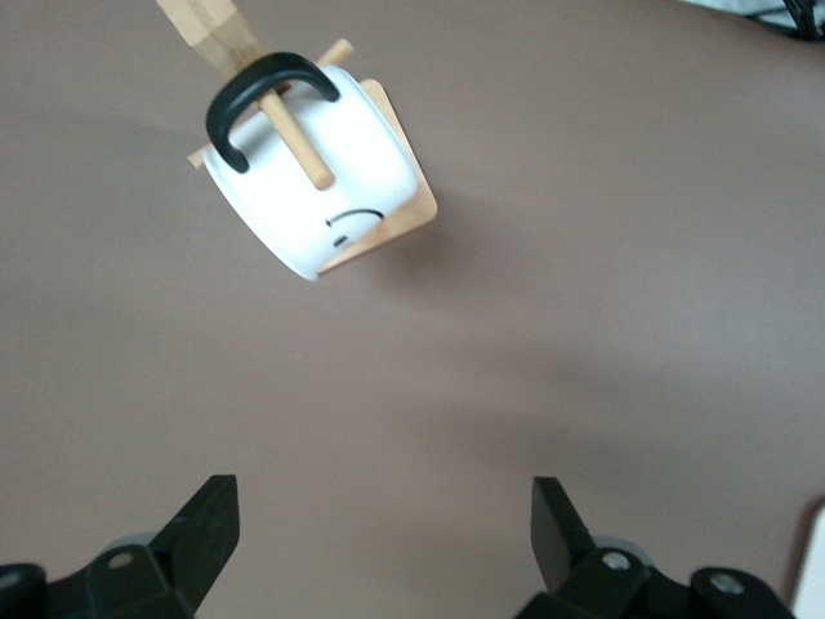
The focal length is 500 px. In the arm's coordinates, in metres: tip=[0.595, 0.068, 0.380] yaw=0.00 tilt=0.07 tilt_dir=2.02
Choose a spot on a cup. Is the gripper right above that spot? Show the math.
Cup: at (304, 225)
Going straight down, the gripper lands at: (419, 364)
Offset right in the picture ≈ -0.050 m
Offset up in the picture ≈ 0.108 m
Picture right, in the arm's axes = (cos(yaw), sin(yaw)) = (cos(0.00), sin(0.00)) = (1.000, 0.000)
Picture up, in the arm's axes = (-sin(yaw), cos(yaw)) = (0.000, 1.000)
Move = offset right * picture right + offset up * picture up = -0.050 * (1.000, 0.000) + 0.108 * (0.000, 1.000) = (-0.050, 0.108) m
Target = tip + move = (0.595, 0.068) + (-0.050, 0.108) = (0.545, 0.176) m
Length of the move = sqrt((-0.050)^2 + 0.108^2) = 0.119 m
Lined up (within 0.02 m)? 0.119 >= 0.02, so no
